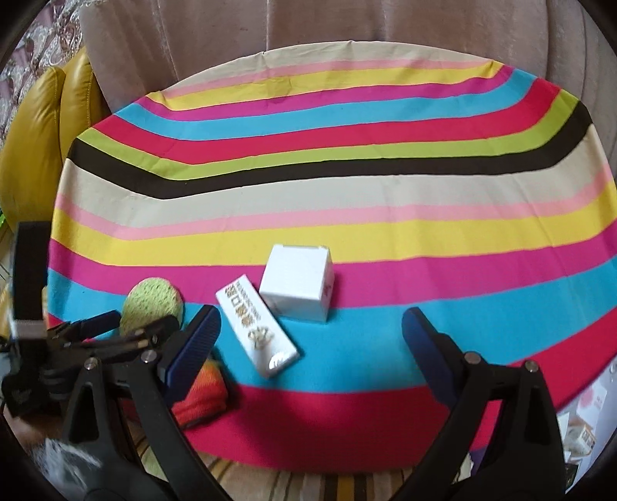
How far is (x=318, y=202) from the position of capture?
0.26 metres

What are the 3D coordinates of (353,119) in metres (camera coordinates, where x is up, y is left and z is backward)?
(0.216, -0.075, -0.381)

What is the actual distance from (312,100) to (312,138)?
0.383 feet

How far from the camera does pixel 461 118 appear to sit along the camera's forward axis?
12.88 inches

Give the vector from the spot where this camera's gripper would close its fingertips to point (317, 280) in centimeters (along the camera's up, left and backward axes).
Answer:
(1.2, -0.2, -1.6)

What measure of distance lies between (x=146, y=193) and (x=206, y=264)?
0.21 metres

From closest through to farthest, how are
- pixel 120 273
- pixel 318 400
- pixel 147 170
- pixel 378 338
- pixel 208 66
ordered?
pixel 318 400 → pixel 378 338 → pixel 120 273 → pixel 147 170 → pixel 208 66

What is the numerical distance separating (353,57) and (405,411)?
557mm

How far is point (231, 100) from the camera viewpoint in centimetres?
42.8

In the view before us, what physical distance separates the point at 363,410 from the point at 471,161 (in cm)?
34.0

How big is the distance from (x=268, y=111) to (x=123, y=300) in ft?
1.36

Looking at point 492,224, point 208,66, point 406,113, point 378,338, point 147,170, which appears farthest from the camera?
point 208,66

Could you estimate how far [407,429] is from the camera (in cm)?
10.7

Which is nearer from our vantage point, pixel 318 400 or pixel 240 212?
pixel 318 400

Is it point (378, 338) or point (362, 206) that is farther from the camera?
point (362, 206)

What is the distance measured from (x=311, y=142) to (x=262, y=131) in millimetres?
112

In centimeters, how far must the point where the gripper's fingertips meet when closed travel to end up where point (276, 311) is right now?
4.7

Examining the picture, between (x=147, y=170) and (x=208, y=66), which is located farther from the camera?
(x=208, y=66)

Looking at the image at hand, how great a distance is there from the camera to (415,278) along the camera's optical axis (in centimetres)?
18.0

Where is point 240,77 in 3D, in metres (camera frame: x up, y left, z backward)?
(0.353, 0.154, -0.409)

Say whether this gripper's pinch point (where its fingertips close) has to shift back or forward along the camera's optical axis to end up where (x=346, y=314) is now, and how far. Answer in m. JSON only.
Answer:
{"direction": "forward", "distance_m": 0.041}

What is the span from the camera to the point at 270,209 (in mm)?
262

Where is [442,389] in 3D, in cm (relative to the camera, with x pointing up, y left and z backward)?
(-5.4, -4.7, -6.3)

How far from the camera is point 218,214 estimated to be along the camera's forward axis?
0.888 feet

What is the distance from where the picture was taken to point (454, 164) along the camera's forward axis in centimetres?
27.8

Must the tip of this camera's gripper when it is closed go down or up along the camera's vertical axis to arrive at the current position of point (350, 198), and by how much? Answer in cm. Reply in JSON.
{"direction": "up", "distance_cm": 8.2}

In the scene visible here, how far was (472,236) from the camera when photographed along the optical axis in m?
0.20
